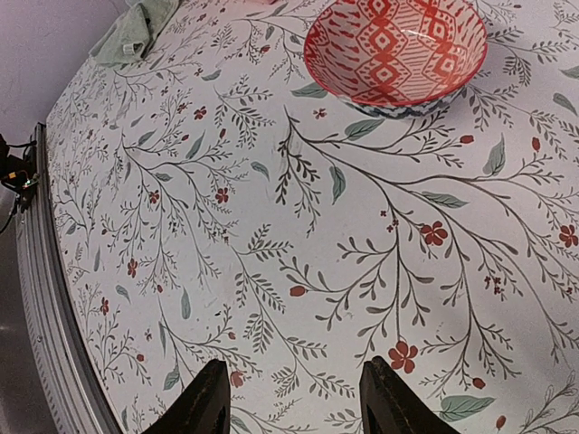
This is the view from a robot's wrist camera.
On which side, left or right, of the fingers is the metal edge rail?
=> Left.
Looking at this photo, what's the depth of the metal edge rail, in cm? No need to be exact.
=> About 26 cm.
